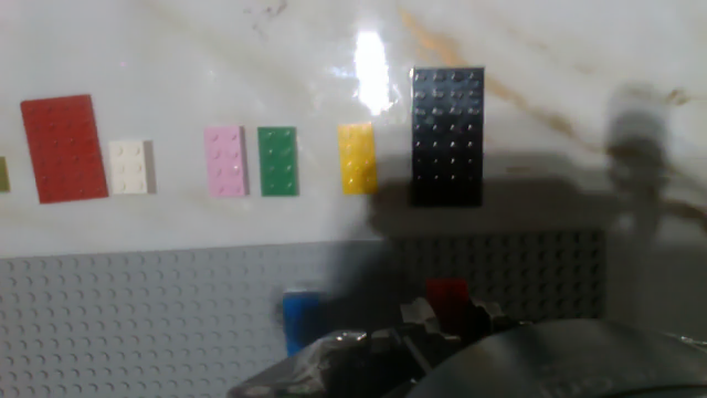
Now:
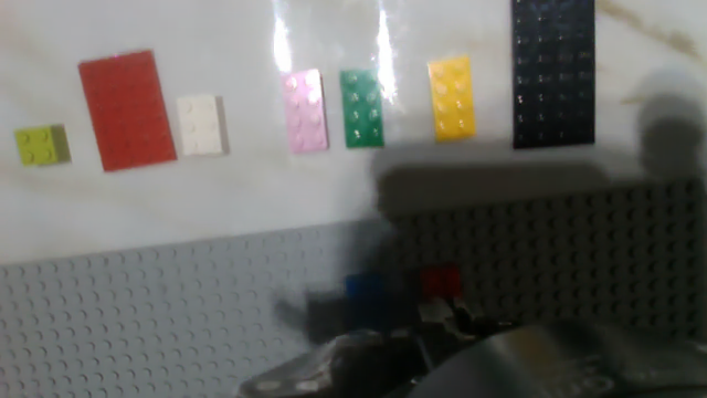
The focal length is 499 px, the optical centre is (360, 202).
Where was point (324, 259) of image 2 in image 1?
[238, 293]
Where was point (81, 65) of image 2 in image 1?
[23, 104]
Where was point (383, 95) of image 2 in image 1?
[298, 151]
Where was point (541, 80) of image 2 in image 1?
[436, 146]
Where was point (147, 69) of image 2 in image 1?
[84, 111]
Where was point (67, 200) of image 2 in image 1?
[5, 226]
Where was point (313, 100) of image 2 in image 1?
[232, 151]
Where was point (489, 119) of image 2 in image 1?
[391, 178]
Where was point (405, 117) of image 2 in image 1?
[316, 172]
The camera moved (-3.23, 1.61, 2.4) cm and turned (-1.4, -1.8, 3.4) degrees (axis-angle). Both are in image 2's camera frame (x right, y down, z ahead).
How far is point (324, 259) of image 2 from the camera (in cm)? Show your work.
Same point in image 1: (238, 293)
Lens distortion: small
With the camera's turn undone = (238, 293) rotated by (1.4, 1.8, -3.4) degrees = (260, 286)
Disparity in x = 260 − 324 = -64 px
Pixels from centre = 260 − 360 = -100 px
Depth = (focal length × move right − pixels from centre × move ahead) / disparity = (499 × (-3.23) − (-100) × 2.4) / (-64) = (-1611.77 − (-240)) / (-64) = -1371.77 / (-64) = 21.4 cm
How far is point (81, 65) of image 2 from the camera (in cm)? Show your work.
Same point in image 1: (23, 104)
Lens distortion: small
With the camera's turn undone = (23, 104) rotated by (1.4, 1.8, -3.4) degrees = (38, 113)
Disparity in y = 113 − 65 = 48 px
Pixels from centre = 113 − 202 = -89 px
Depth = (focal length × move down − pixels from centre × move ahead) / disparity = (499 × 1.61 − (-89) × 2.4) / 48 = (803.39 − (-213.6)) / 48 = 1016.99 / 48 = 21.2 cm
